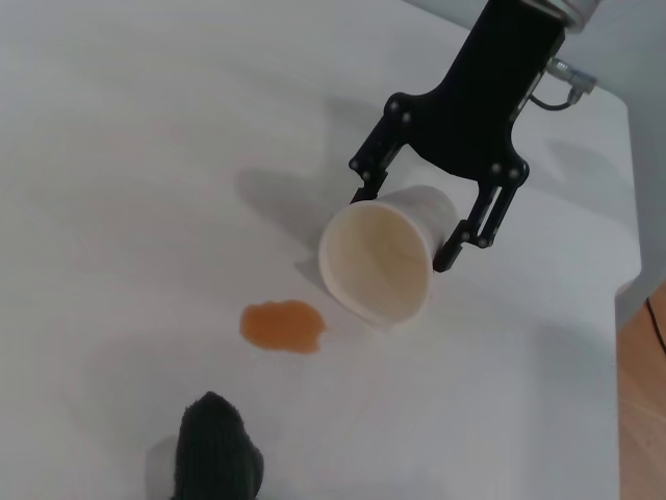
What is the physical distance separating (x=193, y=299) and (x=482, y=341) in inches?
6.97

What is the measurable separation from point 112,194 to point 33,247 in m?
0.07

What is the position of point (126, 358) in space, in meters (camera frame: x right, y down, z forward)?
(-0.095, 0.051, 0.305)

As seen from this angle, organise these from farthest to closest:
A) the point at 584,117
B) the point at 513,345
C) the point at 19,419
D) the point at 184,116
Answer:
the point at 584,117 → the point at 184,116 → the point at 513,345 → the point at 19,419

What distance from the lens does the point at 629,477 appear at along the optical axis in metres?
1.38

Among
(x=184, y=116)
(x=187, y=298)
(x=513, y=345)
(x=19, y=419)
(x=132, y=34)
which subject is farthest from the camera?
(x=132, y=34)

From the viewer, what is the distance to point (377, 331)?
369mm

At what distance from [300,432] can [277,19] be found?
1.638 ft

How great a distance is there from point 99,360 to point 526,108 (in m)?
0.55

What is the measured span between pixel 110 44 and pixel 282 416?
0.37 m

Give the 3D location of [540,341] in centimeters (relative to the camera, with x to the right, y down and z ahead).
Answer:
(13.7, 5.7, 40.8)

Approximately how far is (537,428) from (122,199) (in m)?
0.28

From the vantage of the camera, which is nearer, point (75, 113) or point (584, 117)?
point (75, 113)

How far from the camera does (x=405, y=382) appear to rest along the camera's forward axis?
13.65 inches

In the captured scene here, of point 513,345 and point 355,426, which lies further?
point 513,345

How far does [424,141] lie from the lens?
38.6 cm

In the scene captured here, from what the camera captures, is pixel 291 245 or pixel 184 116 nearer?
pixel 291 245

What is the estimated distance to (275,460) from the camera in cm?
28.8

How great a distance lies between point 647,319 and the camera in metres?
1.84

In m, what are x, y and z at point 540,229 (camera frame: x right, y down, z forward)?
(0.173, -0.019, 0.514)

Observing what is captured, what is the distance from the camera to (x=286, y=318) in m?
0.35

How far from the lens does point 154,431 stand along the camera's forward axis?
281 millimetres

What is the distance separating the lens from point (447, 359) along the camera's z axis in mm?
370
